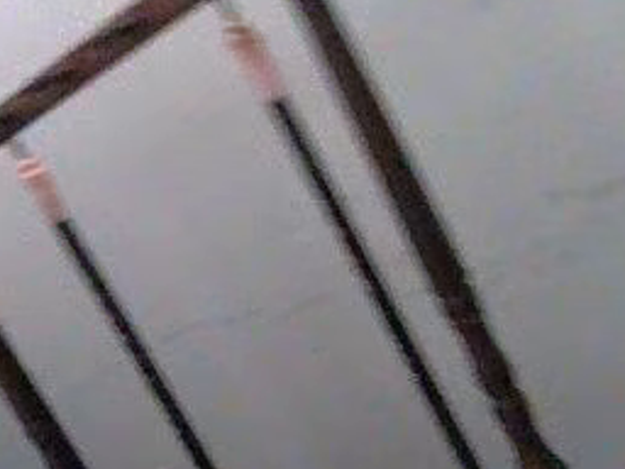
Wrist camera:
Please tell me the depth of point (504, 13) as seen from the camera. Report lengths in inches. Tell me briefly.
Answer: Roughly 17.2 inches from the viewpoint.
Depth to point (59, 289), please. Report lengths in inches. Tell me briefly.
Answer: The camera is 26.9 inches from point (59, 289).
Is point (6, 370) less than 40 inches out from the lens? Yes or no?
Answer: yes
Please report the distance between the lens and point (355, 172). Report lengths in inches. Tell me briefly.
Answer: Close to 20.1 inches.
Which one is closer to the lens, point (384, 316) or point (479, 443), in this image? Tell me briefly.
Answer: point (384, 316)
Compute the norm of the vector from point (384, 316) to point (355, 172). Report lengths in inches. Tell me briefly.
Answer: My estimate is 7.5 inches.
Point (443, 323) — depth? Report lengths in inches. Tell me briefly.
Answer: Its depth is about 20.7 inches.
